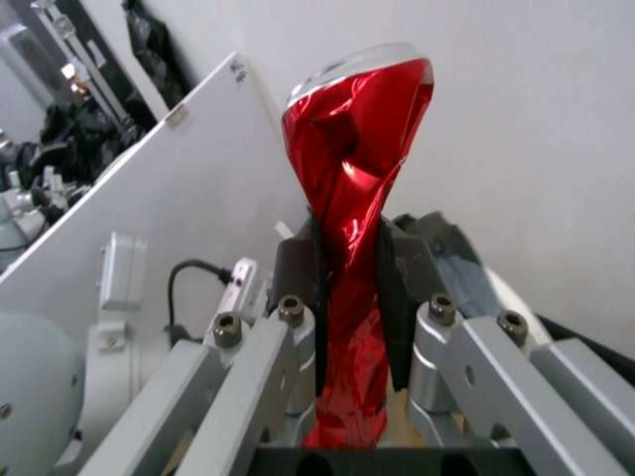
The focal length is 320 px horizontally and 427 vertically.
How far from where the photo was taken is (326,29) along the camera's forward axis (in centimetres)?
48.9

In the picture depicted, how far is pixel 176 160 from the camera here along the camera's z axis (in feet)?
2.190

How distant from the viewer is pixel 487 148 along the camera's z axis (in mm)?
402

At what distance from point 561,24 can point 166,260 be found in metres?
0.691

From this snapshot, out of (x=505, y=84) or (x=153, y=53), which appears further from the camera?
(x=153, y=53)

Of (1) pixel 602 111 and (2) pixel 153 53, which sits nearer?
(1) pixel 602 111

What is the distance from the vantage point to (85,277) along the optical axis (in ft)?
1.957

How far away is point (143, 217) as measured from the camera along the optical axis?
25.41 inches

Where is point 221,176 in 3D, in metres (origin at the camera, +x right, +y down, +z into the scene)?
(-0.217, -0.108, 0.733)

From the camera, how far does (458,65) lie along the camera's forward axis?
0.369m

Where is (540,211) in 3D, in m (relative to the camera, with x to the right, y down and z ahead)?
(0.276, -0.026, 0.399)

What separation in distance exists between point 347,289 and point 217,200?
2.215ft

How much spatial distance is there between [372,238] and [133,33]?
1.158m

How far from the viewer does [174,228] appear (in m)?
0.686

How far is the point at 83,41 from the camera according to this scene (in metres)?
1.883

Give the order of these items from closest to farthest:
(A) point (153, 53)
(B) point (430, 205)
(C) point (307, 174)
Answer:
(C) point (307, 174)
(B) point (430, 205)
(A) point (153, 53)

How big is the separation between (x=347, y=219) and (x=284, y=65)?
0.581 metres
